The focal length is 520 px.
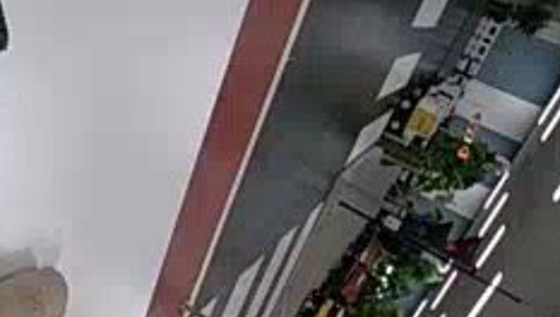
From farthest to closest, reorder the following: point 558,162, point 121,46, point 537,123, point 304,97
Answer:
point 537,123 → point 558,162 → point 304,97 → point 121,46

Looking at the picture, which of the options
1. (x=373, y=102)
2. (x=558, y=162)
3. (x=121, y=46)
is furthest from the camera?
(x=558, y=162)

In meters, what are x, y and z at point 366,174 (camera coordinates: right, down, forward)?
(1.364, 0.263, 8.667)

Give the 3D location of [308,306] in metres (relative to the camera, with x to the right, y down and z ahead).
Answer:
(0.525, 2.826, 9.932)

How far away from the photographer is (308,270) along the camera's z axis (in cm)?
863.0

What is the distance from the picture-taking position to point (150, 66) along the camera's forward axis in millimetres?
426

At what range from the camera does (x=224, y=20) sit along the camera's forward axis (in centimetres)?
49.6

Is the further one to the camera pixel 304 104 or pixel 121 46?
pixel 304 104

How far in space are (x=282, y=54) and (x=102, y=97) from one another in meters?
2.711

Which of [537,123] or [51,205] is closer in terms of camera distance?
[51,205]

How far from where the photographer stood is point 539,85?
14.224 meters

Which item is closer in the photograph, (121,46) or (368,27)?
(121,46)

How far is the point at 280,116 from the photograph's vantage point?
11.804ft

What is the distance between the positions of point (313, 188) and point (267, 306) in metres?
1.928

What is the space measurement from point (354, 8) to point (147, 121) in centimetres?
371.9

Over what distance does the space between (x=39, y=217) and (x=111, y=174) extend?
76mm

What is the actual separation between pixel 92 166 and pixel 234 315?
521.9 centimetres

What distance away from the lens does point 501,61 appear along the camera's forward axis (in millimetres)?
14443

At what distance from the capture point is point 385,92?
7.179 m

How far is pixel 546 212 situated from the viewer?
8.316m

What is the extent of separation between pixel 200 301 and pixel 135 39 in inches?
152.33

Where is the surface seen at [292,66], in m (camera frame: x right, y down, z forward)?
(0.062, -0.576, 3.327)

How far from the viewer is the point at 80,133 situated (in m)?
0.387
